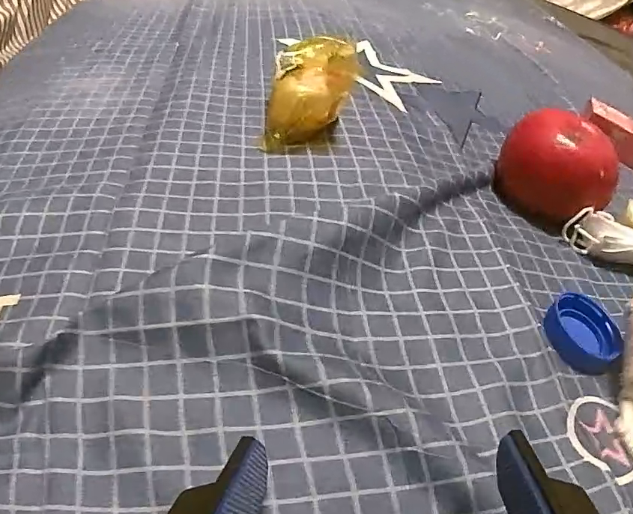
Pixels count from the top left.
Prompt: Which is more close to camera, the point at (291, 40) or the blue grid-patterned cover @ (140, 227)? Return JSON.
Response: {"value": "blue grid-patterned cover @ (140, 227)"}

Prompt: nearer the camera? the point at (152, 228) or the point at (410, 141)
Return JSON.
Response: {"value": "point at (152, 228)"}

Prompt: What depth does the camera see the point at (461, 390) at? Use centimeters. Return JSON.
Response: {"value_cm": 15.3}

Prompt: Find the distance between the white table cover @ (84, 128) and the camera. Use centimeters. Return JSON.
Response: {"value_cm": null}

